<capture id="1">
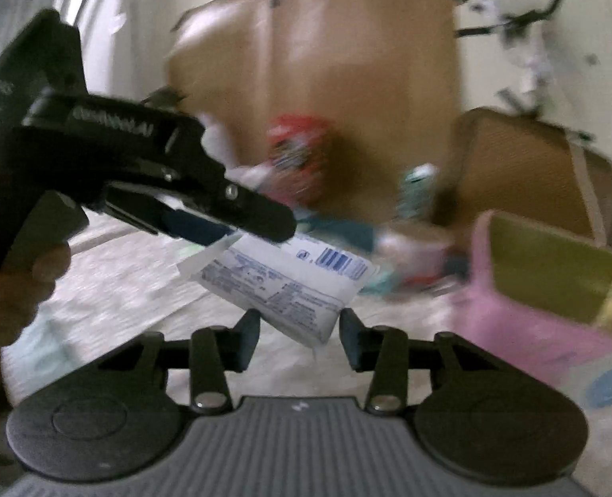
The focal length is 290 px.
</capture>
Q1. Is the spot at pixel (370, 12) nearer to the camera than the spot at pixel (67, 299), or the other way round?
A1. The spot at pixel (67, 299)

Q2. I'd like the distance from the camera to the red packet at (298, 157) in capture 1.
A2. ~508 mm

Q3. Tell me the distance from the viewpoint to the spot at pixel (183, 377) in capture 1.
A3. ~177 mm

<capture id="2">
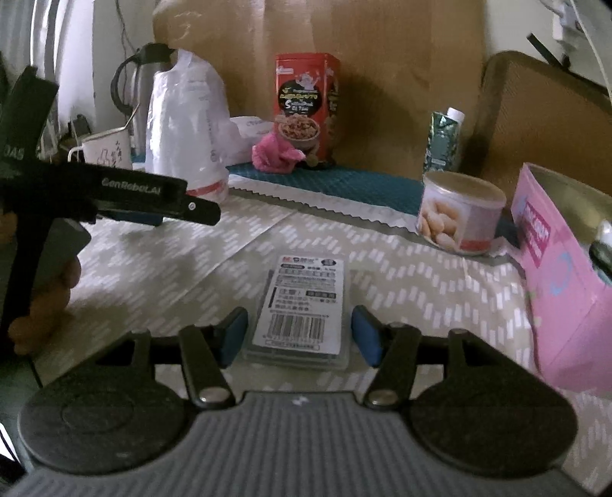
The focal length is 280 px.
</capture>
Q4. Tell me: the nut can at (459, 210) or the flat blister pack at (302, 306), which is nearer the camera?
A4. The flat blister pack

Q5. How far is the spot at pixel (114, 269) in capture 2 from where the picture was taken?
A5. ~201 mm

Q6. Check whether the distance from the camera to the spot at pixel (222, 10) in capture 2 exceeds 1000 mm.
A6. No

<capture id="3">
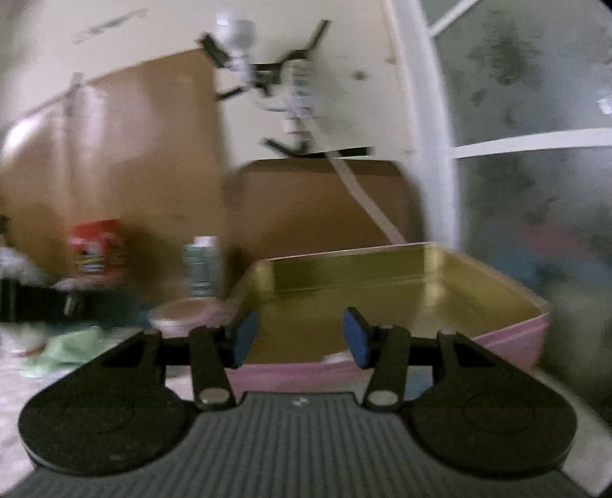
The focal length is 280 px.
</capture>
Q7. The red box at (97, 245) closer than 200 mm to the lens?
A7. No

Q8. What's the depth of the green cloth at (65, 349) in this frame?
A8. ~246 mm

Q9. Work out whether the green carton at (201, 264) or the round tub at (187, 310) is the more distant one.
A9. The green carton

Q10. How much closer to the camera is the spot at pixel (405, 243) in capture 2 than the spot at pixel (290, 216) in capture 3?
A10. 307 mm

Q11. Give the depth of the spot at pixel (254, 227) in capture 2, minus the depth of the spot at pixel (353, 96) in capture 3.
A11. -285 mm

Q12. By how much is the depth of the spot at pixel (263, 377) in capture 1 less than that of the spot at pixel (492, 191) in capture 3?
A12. 211 mm

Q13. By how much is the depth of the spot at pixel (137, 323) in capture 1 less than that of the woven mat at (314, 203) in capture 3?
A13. 316 mm

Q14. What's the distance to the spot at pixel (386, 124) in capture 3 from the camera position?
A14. ~559 mm

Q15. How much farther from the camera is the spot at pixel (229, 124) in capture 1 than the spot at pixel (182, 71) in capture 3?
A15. 179 mm

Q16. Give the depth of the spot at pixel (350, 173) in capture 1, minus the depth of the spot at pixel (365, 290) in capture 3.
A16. 118 mm

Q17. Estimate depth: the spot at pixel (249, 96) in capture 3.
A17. ~532 mm

